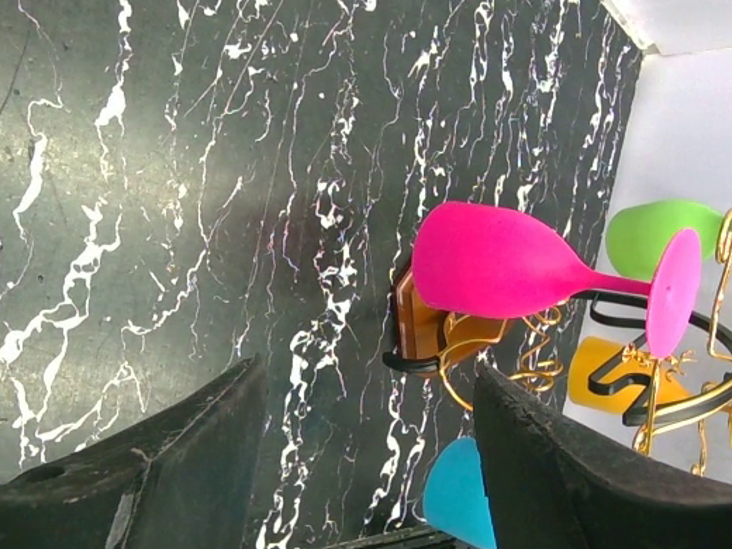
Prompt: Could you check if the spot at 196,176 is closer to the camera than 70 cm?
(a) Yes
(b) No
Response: (a) Yes

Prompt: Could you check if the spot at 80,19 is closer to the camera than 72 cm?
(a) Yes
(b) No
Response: (a) Yes

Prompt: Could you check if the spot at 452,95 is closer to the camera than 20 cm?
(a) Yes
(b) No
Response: (b) No

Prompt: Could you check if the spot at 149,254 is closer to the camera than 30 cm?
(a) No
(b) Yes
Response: (a) No

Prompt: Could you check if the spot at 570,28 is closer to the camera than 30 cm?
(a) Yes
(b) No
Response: (b) No

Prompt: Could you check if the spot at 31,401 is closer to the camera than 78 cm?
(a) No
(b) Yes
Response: (b) Yes

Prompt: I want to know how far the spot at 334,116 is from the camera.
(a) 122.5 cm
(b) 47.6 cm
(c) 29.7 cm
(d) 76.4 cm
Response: (b) 47.6 cm

